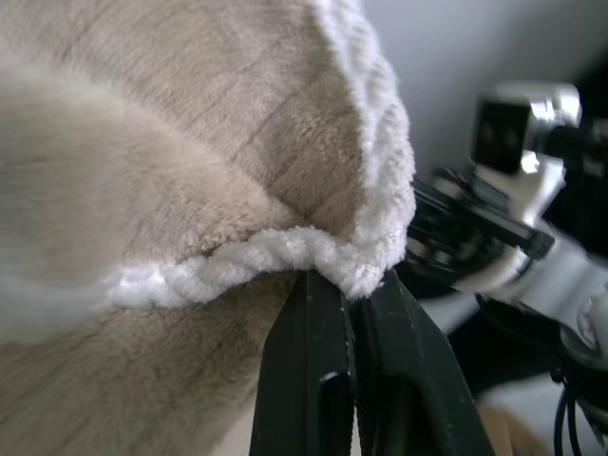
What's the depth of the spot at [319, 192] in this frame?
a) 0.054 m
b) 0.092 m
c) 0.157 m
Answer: b
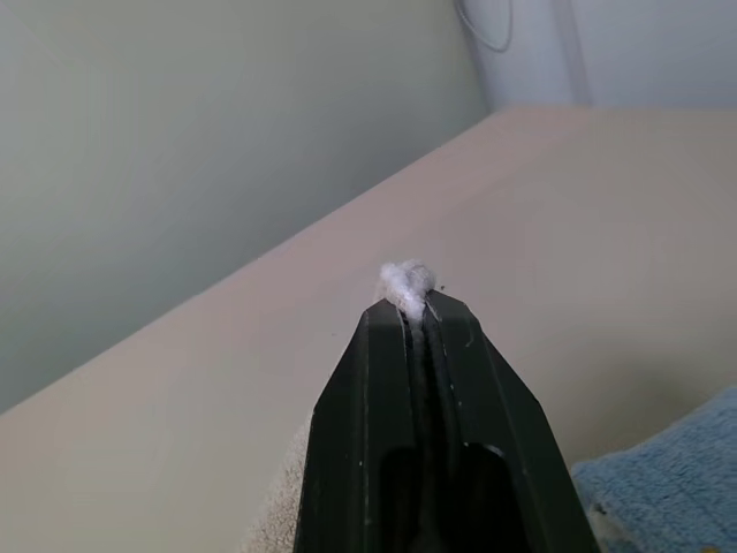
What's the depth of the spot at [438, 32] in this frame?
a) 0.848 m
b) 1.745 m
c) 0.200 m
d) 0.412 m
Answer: a
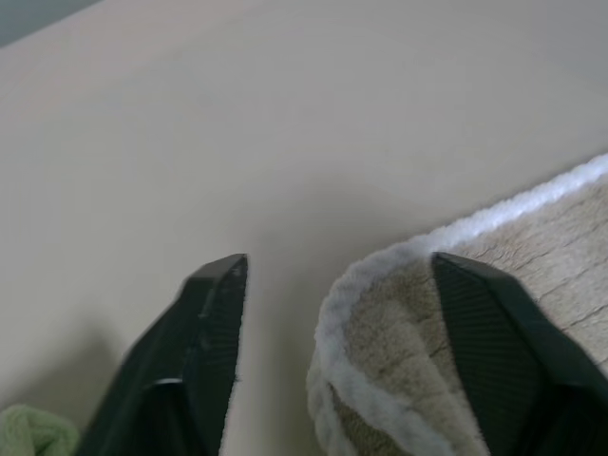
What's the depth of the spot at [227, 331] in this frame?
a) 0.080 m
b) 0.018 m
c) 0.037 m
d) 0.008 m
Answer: a
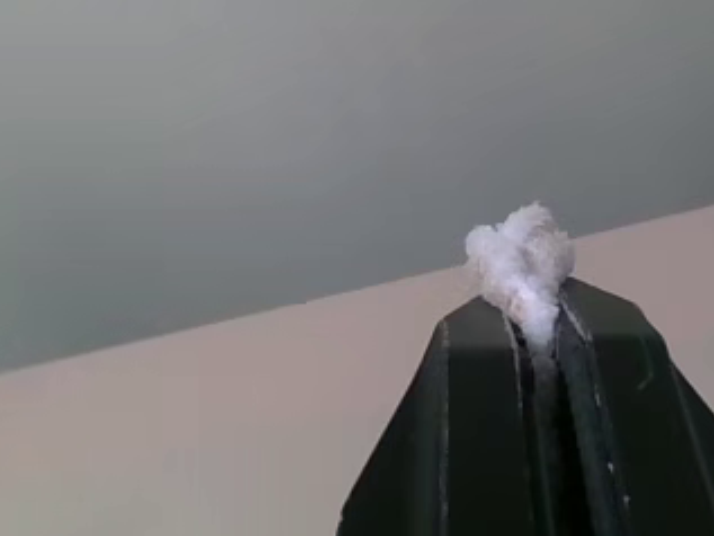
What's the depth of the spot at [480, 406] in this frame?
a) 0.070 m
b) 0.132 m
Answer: a
